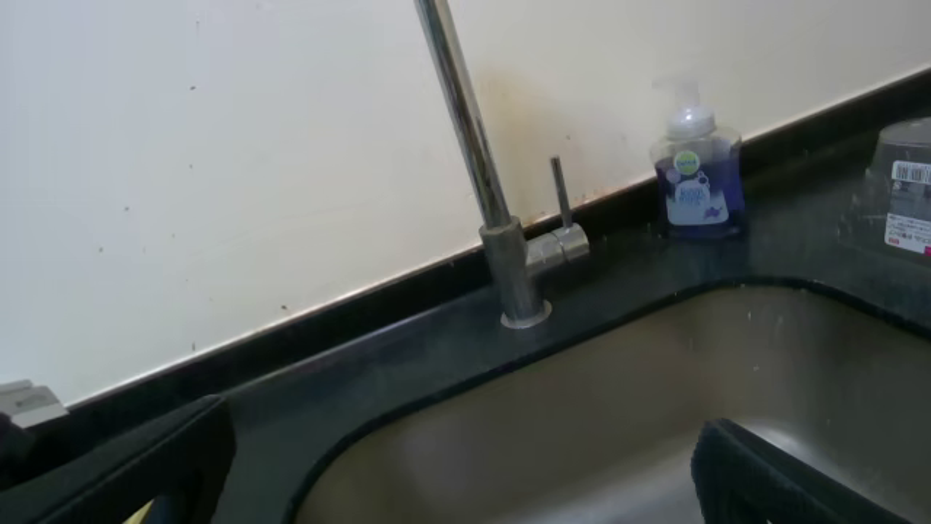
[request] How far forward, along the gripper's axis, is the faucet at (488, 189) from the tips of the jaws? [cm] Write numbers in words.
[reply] thirty-two centimetres
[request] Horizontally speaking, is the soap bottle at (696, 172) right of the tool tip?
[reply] yes
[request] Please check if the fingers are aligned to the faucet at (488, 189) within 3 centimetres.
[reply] no
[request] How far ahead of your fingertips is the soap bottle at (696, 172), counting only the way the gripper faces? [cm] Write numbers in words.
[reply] thirty-eight centimetres
